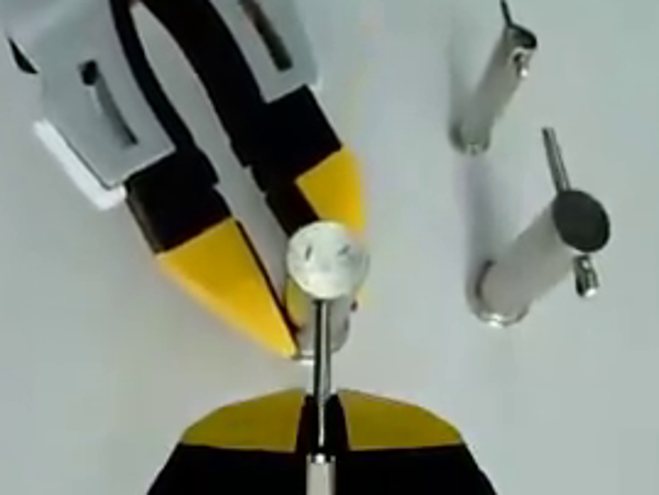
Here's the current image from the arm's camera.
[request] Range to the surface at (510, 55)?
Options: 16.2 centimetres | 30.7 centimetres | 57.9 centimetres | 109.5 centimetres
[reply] 16.2 centimetres
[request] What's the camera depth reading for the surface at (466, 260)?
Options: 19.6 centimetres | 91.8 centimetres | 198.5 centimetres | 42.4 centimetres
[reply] 19.6 centimetres
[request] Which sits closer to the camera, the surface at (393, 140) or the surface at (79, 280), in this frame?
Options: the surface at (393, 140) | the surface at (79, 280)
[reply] the surface at (79, 280)
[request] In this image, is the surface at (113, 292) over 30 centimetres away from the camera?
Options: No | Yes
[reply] No
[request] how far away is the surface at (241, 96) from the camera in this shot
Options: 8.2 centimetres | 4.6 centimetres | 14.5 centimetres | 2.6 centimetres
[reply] 14.5 centimetres
